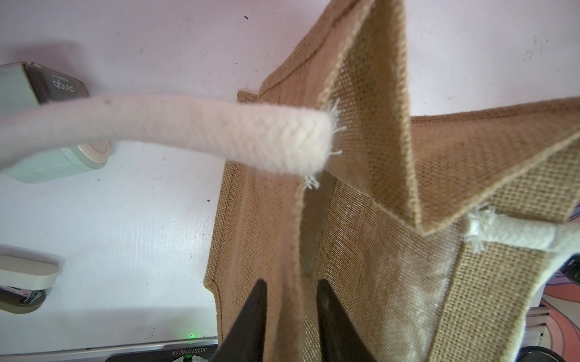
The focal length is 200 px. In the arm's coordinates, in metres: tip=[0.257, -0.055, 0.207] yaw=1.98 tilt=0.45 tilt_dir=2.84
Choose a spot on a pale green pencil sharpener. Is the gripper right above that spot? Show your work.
Pale green pencil sharpener: pixel (83, 157)
Going straight down, the gripper lands at: (290, 291)
Offset right in the image ≈ -0.150 m
Offset up in the image ≈ 0.056 m
Image right, in the arm's axes = (cos(yaw), sin(yaw)) = (cos(1.98), sin(1.98)) = (-0.398, 0.917)
Image up, in the arm's axes = (-sin(yaw), cos(yaw)) = (-0.917, -0.398)
Move = offset right × image right + offset up × image up = -0.150 × (-0.398, 0.917) + 0.056 × (-0.917, -0.398) = (0.008, -0.160) m
Goal = tip + move = (0.257, -0.055) + (0.008, -0.160) = (0.265, -0.215) m
Distance to move = √(0.008² + (-0.160)²) = 0.160 m
Lined up (within 0.02 m)? 0.160 ≥ 0.02, so no
